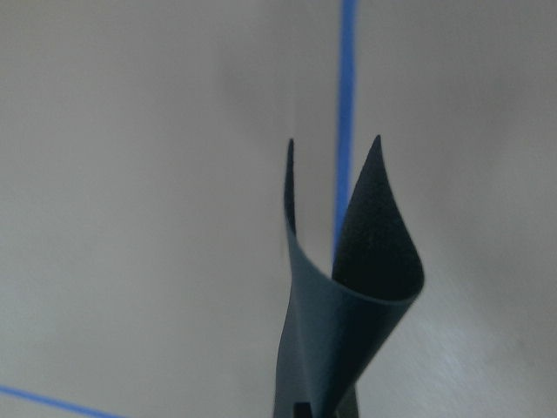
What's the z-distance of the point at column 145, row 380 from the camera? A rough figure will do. about 15 in
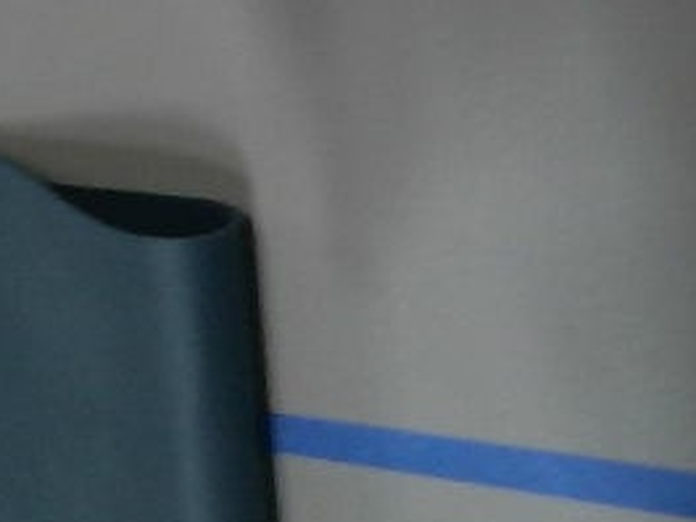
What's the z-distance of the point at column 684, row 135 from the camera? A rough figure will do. about 7 in
